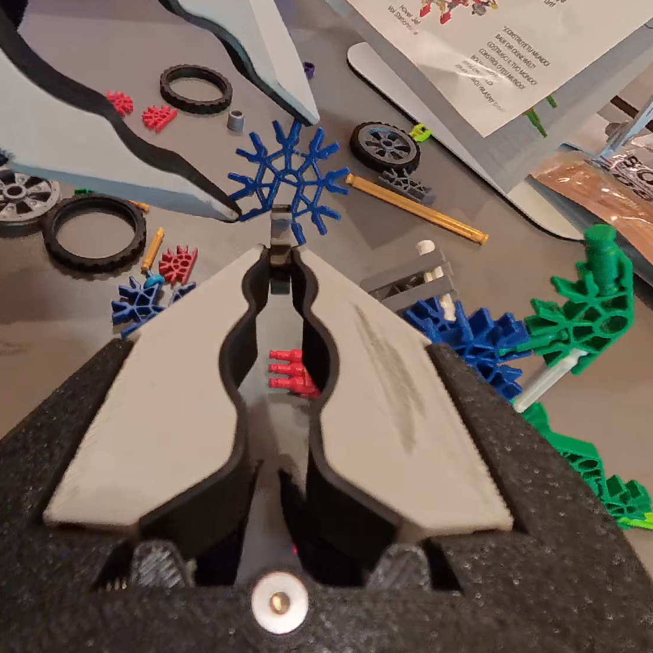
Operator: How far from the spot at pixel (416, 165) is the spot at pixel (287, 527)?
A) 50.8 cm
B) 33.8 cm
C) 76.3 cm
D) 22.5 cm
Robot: D)
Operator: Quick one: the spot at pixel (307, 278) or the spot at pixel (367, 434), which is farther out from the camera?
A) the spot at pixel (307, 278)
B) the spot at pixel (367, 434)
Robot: A)
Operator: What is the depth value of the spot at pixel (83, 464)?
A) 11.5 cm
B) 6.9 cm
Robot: B)
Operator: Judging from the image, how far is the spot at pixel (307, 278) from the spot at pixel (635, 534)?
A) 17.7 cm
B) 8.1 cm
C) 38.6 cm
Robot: A)
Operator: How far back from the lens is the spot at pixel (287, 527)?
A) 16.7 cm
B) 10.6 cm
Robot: A)
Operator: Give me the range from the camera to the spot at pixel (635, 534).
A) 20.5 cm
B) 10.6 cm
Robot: A)
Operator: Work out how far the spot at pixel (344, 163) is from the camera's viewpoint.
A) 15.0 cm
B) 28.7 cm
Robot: B)
